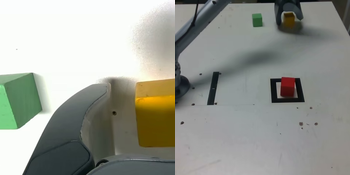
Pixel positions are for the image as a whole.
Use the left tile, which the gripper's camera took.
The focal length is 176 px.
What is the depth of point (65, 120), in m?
0.088
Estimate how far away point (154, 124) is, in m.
0.119
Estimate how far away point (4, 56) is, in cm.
16.6
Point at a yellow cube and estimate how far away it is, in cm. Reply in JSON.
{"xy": [166, 117], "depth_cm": 11.6}
